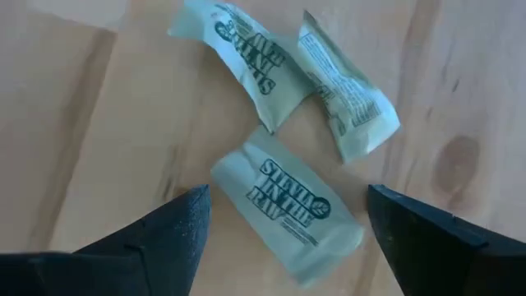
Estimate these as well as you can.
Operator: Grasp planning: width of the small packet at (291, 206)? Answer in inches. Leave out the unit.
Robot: 1.2
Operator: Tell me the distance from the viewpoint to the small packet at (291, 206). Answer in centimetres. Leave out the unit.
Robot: 9.8
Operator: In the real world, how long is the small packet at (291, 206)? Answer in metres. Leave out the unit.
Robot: 0.056
